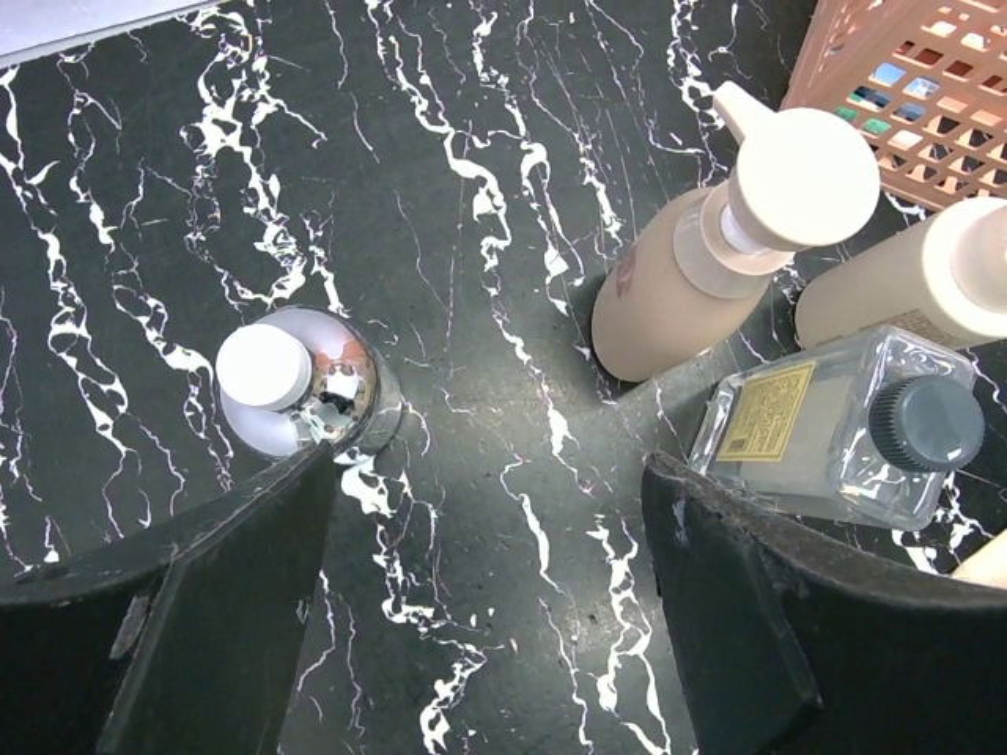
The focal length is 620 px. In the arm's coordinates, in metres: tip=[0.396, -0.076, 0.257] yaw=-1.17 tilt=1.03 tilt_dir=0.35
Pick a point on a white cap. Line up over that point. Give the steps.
White cap: pixel (263, 365)
Going straight down, the gripper lands at: (464, 470)
Offset right in the picture ≈ -0.077 m
Offset up in the picture ≈ 0.036 m
Picture right, in the arm's axes = (cos(yaw), sin(yaw)) = (cos(-1.17), sin(-1.17)) = (0.390, -0.921)
Picture up, in the arm's axes = (-sin(yaw), cos(yaw)) = (0.921, 0.390)
Move = offset right × picture right + offset up × picture up = -0.077 × (0.390, -0.921) + 0.036 × (0.921, 0.390) = (0.003, 0.085) m
New position = tip + move = (0.396, -0.076) + (0.003, 0.085) = (0.399, 0.009) m
Distance to move = √(0.003² + 0.085²) = 0.085 m
Lined up to begin with (within 0.02 m)? 0.085 ≥ 0.02, so no
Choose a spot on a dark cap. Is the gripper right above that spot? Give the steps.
Dark cap: pixel (929, 425)
Going straight down, the gripper lands at: (464, 470)
Offset right in the picture ≈ 0.161 m
Offset up in the picture ≈ 0.014 m
Picture right, in the arm's axes = (cos(yaw), sin(yaw)) = (cos(-1.17), sin(-1.17)) = (0.390, -0.921)
Picture up, in the arm's axes = (-sin(yaw), cos(yaw)) = (0.921, 0.390)
Move = offset right × picture right + offset up × picture up = 0.161 × (0.390, -0.921) + 0.014 × (0.921, 0.390) = (0.076, -0.143) m
New position = tip + move = (0.396, -0.076) + (0.076, -0.143) = (0.472, -0.219) m
Distance to move = √(0.076² + (-0.143)²) = 0.162 m
Lined up (within 0.02 m)? 0.162 ≥ 0.02, so no
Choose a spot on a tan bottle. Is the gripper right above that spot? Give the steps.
Tan bottle: pixel (694, 276)
Going straight down, the gripper lands at: (464, 470)
Offset right in the picture ≈ 0.092 m
Offset up in the picture ≈ 0.079 m
Picture right, in the arm's axes = (cos(yaw), sin(yaw)) = (cos(-1.17), sin(-1.17)) = (0.390, -0.921)
Picture up, in the arm's axes = (-sin(yaw), cos(yaw)) = (0.921, 0.390)
Move = offset right × picture right + offset up × picture up = 0.092 × (0.390, -0.921) + 0.079 × (0.921, 0.390) = (0.109, -0.054) m
New position = tip + move = (0.396, -0.076) + (0.109, -0.054) = (0.505, -0.130) m
Distance to move = √(0.109² + (-0.054)²) = 0.122 m
Lined up (within 0.02 m)? 0.122 ≥ 0.02, so no
